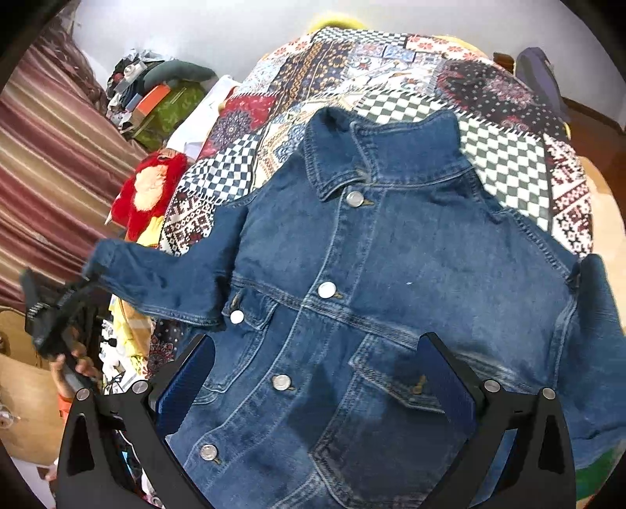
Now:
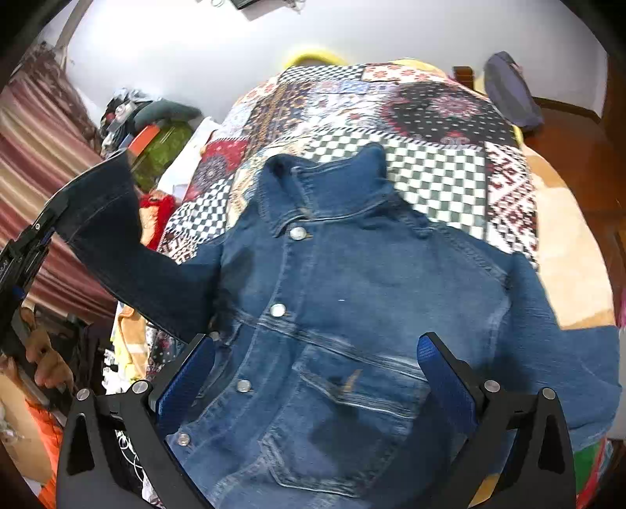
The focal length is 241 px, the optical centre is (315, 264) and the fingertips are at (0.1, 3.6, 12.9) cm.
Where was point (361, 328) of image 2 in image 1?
[430, 318]
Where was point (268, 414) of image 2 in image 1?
[319, 419]
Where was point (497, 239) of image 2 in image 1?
[560, 235]
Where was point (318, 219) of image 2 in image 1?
[380, 185]
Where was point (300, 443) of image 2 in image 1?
[362, 454]
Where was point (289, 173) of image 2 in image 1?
[343, 129]
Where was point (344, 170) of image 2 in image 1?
[413, 133]
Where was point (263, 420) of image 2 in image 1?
[312, 426]
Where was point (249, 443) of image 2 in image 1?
[296, 456]
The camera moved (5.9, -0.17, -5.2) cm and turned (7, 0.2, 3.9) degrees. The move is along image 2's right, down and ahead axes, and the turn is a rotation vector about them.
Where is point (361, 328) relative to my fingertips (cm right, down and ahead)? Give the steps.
Same point in image 1: (430, 318)
Lens distortion: too large to triangulate
Estimated depth ≈ 23.7 cm
Right of the camera ≈ 4.7 cm
Down from the camera ≈ 6.5 cm
Offset = (right, down, depth) − fingertips = (4.7, 6.5, 23.7) − (0.1, 3.6, 12.9) = (4.6, 2.9, 10.8) cm
Is that point where the fingertips would close? no
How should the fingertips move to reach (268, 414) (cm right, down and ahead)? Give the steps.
Same point in image 1: (319, 419)
Lens distortion: too large to triangulate
Estimated depth ≈ 21.1 cm
Right of the camera ≈ -4.8 cm
Down from the camera ≈ 15.5 cm
Offset = (right, down, depth) − fingertips = (-4.8, 15.5, 21.1) − (0.1, 3.6, 12.9) = (-4.9, 11.9, 8.2) cm
Is that point where the fingertips would close? no
